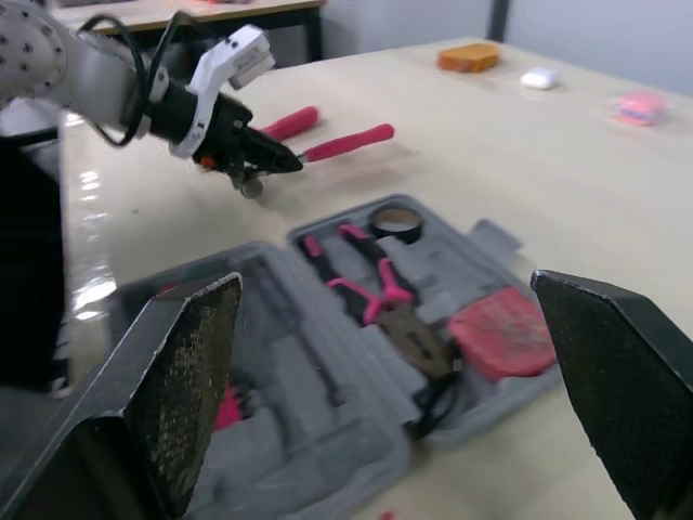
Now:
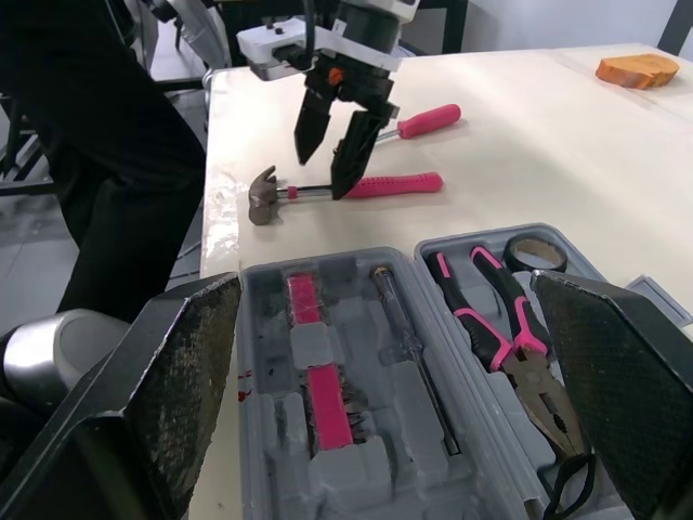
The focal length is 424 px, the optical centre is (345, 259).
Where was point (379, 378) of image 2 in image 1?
[262, 358]
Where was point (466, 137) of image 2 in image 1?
[326, 133]
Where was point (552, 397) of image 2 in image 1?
[419, 333]
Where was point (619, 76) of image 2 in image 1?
[455, 64]
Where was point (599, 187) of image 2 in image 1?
[446, 157]
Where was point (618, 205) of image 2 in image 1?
[463, 168]
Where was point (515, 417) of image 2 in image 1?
[389, 359]
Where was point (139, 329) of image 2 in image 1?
on the gripper
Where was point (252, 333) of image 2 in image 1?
hidden
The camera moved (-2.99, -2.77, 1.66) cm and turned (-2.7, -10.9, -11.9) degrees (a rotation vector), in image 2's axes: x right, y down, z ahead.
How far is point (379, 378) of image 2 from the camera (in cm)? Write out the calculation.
Same point in image 1: (262, 358)
Lens distortion: small
Without the rotation = (262, 358) rotated by (2.7, 10.9, 11.9) degrees = (328, 325)
Disparity in y = 325 - 378 = -53 px
Pixels from centre = 325 - 259 = 66 px
Depth = (focal length · move down - pixels from centre · move ahead) / disparity = (424 · (-2.77) - 66 · 1.66) / (-53) = (-1174.48 - 109.56) / (-53) = -1284.04 / (-53) = 24.2 cm
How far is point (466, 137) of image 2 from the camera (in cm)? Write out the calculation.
Same point in image 1: (326, 133)
Lens distortion: small
Without the rotation = (326, 133) rotated by (2.7, 10.9, 11.9) degrees = (436, 116)
Disparity in x = 436 - 466 = -30 px
Pixels from centre = 436 - 345 = 91 px
Depth = (focal length · move right - pixels from centre · move ahead) / disparity = (424 · (-2.99) - 91 · 1.66) / (-30) = (-1267.76 - 151.06) / (-30) = -1418.82 / (-30) = 47.3 cm
